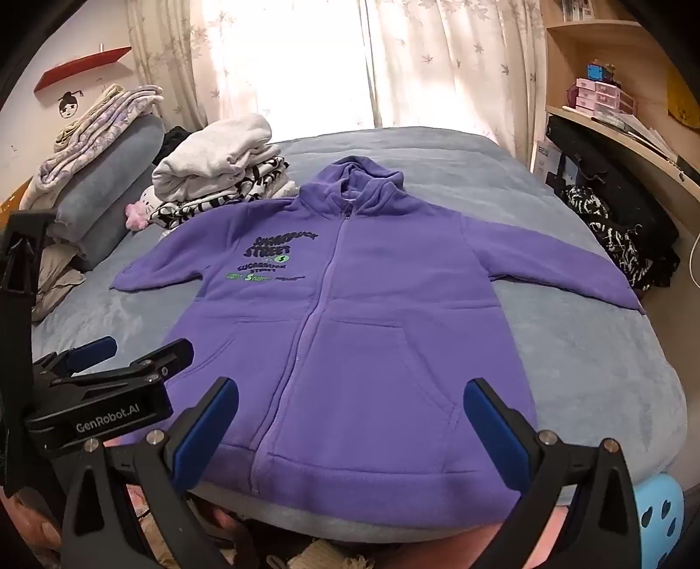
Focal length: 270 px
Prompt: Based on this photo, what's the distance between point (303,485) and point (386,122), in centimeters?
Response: 151.1cm

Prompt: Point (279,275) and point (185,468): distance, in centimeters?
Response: 38.7cm

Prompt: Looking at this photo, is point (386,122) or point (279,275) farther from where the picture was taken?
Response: point (386,122)

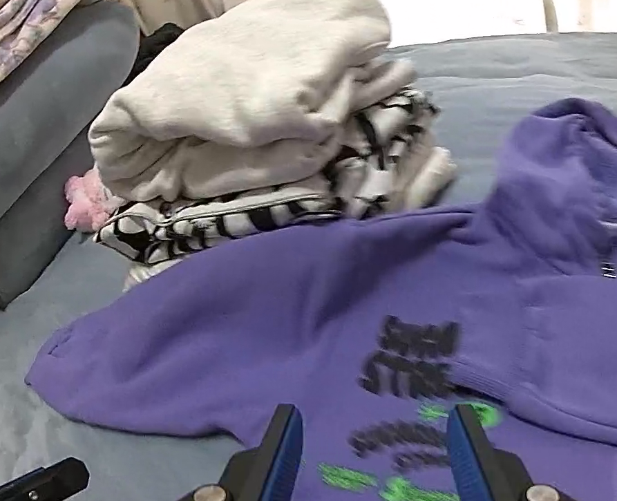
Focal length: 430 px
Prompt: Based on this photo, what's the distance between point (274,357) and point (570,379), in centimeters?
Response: 22.3cm

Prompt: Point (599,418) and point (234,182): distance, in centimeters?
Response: 31.3cm

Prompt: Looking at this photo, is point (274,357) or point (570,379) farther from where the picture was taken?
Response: point (274,357)

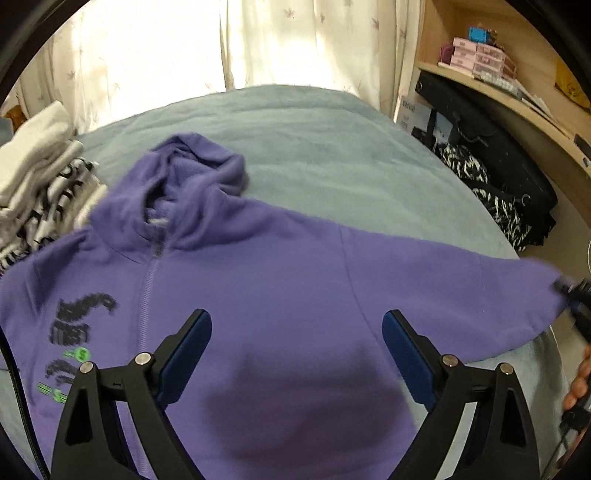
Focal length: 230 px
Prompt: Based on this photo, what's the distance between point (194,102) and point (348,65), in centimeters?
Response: 70.3cm

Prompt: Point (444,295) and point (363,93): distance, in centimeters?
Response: 102.9cm

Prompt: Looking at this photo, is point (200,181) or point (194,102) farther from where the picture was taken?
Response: point (194,102)

